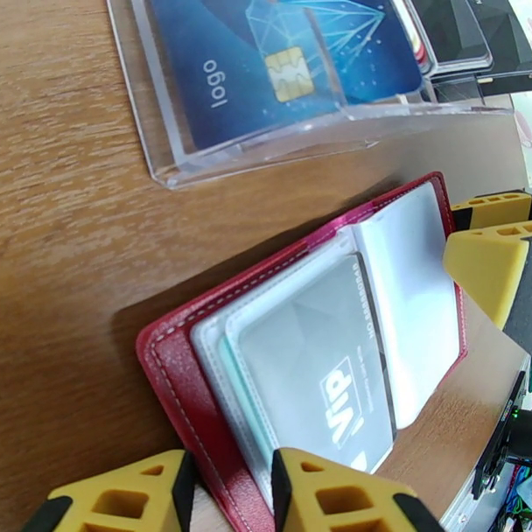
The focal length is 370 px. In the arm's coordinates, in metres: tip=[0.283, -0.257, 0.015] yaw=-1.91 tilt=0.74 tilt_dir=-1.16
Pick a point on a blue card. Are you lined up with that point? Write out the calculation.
Blue card: at (256, 67)
Spot straight below the gripper: (243, 455)
Error right in the image ≈ -0.012 m, ignoring height (the point only appears right of the landing spot because of the viewpoint)
Error up in the image ≈ 0.090 m
Image right, in the arm's axes = (cos(yaw), sin(yaw)) = (cos(-1.91), sin(-1.91)) = (-0.333, -0.943)
Image up, in the arm's axes = (-sin(yaw), cos(yaw)) = (0.943, -0.333)
Move = error right · image right + error up · image up = -0.012 · (-0.333, -0.943) + 0.090 · (0.943, -0.333) = (0.089, -0.019) m
Goal = tip + move = (0.283, -0.257) + (0.089, -0.019) = (0.372, -0.276) m
Length of the move = √(0.089² + (-0.019)²) = 0.091 m
Lined up (within 0.02 m)? 0.091 ≥ 0.02, so no
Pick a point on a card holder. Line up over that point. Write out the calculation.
Card holder: at (173, 370)
Spot straight below the gripper: (243, 455)
Error right in the image ≈ -0.018 m
Error up in the image ≈ 0.027 m
Image right, in the arm's axes = (cos(yaw), sin(yaw)) = (cos(-1.91), sin(-1.91)) = (-0.333, -0.943)
Image up, in the arm's axes = (-sin(yaw), cos(yaw)) = (0.943, -0.333)
Move = error right · image right + error up · image up = -0.018 · (-0.333, -0.943) + 0.027 · (0.943, -0.333) = (0.031, 0.008) m
Goal = tip + move = (0.283, -0.257) + (0.031, 0.008) = (0.314, -0.249) m
Length of the move = √(0.031² + 0.008²) = 0.032 m
Lined up before the move (within 0.02 m)? 0.032 ≥ 0.02, so no
